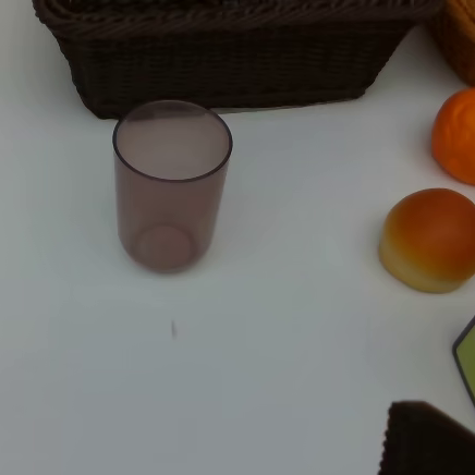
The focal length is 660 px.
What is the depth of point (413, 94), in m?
0.560
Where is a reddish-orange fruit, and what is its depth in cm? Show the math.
Position in the image: (465, 141)
Edges: (466, 89), (466, 182)
Size in pixels = 182 - 89 = 93 px
True size: about 6.7 cm
Depth = focal length * true size / size in pixels = 660 * 6.7 / 93 = 47.5 cm
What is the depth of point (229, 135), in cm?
37.1
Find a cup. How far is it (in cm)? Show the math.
Position in the image: (172, 146)
Edges: (173, 100), (173, 270)
Size in pixels = 270 - 100 = 170 px
True size: about 10.6 cm
Depth = focal length * true size / size in pixels = 660 * 10.6 / 170 = 41.2 cm
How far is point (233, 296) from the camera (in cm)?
42.7
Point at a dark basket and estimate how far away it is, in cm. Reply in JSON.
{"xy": [211, 53], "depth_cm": 47.4}
